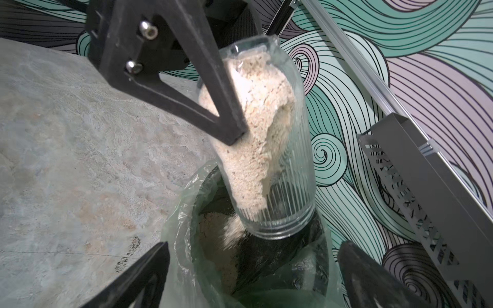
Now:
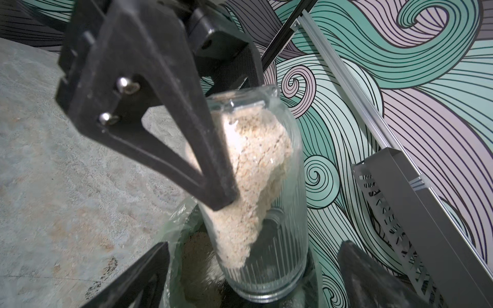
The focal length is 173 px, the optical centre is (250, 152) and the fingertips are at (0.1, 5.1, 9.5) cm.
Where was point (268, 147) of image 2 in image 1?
[272, 88]
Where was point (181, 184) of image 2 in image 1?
[199, 124]
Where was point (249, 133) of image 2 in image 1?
[254, 77]
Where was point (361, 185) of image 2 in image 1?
[368, 154]
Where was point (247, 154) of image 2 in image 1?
[253, 94]
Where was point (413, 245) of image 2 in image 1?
[423, 209]
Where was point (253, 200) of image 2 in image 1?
[262, 136]
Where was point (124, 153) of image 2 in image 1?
[148, 101]
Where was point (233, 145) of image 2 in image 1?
[240, 87]
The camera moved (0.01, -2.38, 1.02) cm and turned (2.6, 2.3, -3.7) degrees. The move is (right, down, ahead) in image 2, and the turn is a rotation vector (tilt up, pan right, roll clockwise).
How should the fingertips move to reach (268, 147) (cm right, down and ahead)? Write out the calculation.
In image 1: (272, 88)
Lens distortion: small, but non-square pixels can throw off triangulation
Estimated depth ≈ 8.4 cm
Right of the camera = (x - centre x) · depth / focal length = (268 - 250) · 8.4 / 173 = 0.9 cm
Down from the camera = (y - centre y) · depth / focal length = (147 - 152) · 8.4 / 173 = -0.2 cm
Offset = (right, down, depth) - fingertips = (0.9, -0.2, 8.4) - (0.1, 5.1, 9.5) = (0.8, -5.3, -1.1) cm
Is that point where the fingertips would close? no
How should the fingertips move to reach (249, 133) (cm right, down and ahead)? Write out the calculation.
In image 1: (254, 77)
Lens distortion: small, but non-square pixels can throw off triangulation
Estimated depth ≈ 8.1 cm
Right of the camera = (x - centre x) · depth / focal length = (249 - 250) · 8.1 / 173 = 0.0 cm
Down from the camera = (y - centre y) · depth / focal length = (133 - 152) · 8.1 / 173 = -0.9 cm
Offset = (right, down, depth) - fingertips = (0.0, -0.9, 8.1) - (0.1, 5.1, 9.5) = (-0.1, -6.0, -1.4) cm
Is that point where the fingertips would close? no
